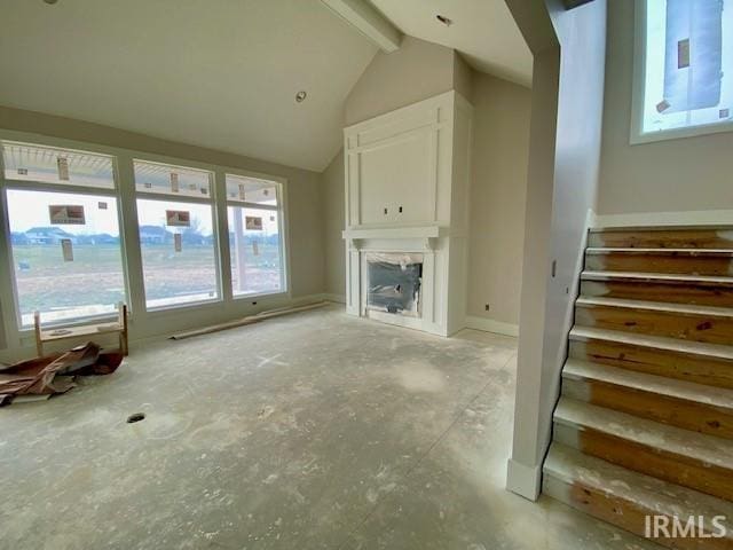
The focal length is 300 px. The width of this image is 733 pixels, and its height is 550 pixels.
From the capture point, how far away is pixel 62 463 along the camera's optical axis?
5.93ft

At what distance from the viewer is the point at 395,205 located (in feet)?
14.4

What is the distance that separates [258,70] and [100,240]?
2.88 meters

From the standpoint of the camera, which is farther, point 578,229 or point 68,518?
point 578,229

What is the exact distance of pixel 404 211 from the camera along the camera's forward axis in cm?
431

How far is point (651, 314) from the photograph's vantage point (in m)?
1.87

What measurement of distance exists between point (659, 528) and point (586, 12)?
299cm

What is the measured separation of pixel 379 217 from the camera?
461 centimetres

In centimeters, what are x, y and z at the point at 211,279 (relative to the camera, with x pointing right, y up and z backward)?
(-245, -6, -475)

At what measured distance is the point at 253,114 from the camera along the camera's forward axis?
432 centimetres

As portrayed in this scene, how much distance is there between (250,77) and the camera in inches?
152

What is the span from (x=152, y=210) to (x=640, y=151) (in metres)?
5.95

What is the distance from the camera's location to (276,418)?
2225 mm

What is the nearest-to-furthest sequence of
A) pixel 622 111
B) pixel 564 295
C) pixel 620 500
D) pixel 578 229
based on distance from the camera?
pixel 620 500 → pixel 564 295 → pixel 578 229 → pixel 622 111

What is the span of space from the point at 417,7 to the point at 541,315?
3220 mm

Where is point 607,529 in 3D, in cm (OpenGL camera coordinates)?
(108, -114, -135)

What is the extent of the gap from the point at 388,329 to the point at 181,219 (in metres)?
3.40

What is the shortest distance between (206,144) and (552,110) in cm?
458

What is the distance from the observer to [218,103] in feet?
12.9

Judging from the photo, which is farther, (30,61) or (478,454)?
(30,61)

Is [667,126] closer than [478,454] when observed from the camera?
No

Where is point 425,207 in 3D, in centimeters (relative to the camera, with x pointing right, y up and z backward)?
(80, 91, -410)

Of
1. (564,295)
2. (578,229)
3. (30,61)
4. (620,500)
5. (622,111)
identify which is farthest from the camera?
(622,111)
